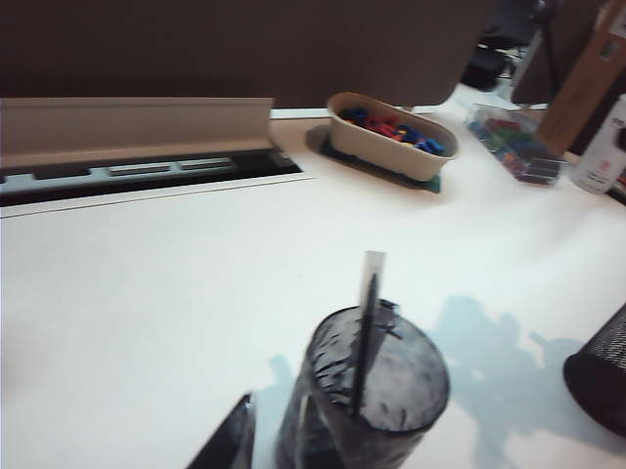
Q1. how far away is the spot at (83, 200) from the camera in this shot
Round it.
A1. 0.42 meters

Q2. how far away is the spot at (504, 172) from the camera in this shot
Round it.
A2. 0.73 meters

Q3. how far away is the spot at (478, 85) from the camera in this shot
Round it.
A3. 1.08 meters

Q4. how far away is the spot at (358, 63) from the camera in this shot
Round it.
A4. 0.67 meters

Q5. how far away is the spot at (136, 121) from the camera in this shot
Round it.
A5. 0.50 meters

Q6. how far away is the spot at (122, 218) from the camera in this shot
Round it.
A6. 0.42 meters

